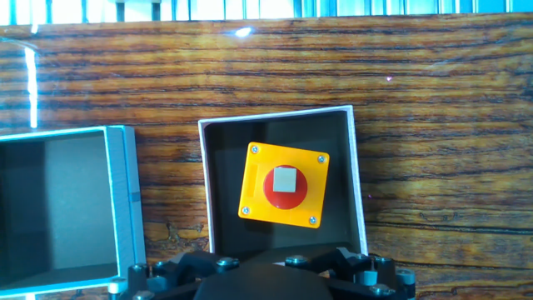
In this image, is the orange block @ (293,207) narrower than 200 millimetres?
Yep.
